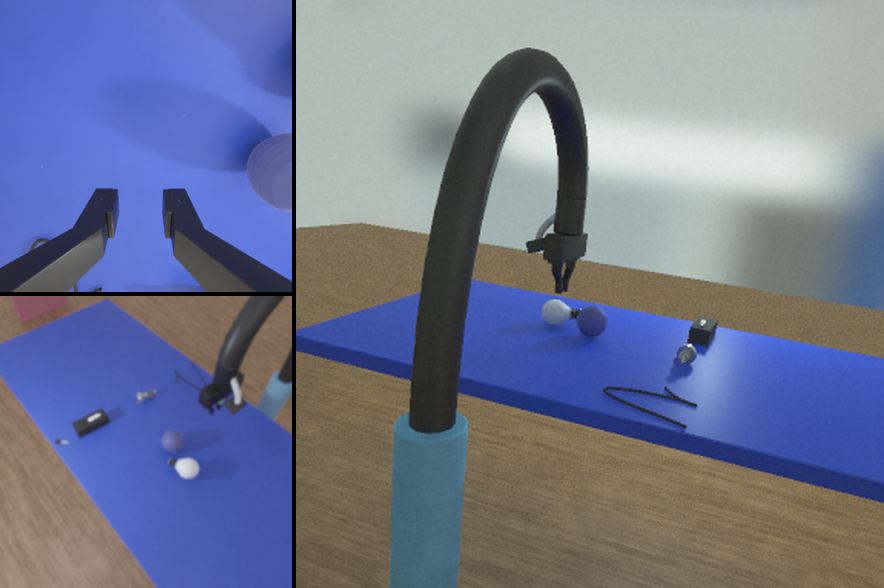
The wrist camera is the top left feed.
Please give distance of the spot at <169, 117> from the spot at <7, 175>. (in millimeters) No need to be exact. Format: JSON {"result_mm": 191}
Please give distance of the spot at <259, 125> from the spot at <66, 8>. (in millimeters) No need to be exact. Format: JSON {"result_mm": 202}
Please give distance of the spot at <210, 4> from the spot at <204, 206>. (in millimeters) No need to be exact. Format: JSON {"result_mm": 198}
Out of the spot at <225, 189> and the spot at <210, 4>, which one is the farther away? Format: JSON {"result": "spot at <225, 189>"}
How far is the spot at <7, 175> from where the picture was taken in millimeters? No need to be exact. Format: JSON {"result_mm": 216}
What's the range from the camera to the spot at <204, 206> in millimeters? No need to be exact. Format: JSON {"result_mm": 225}
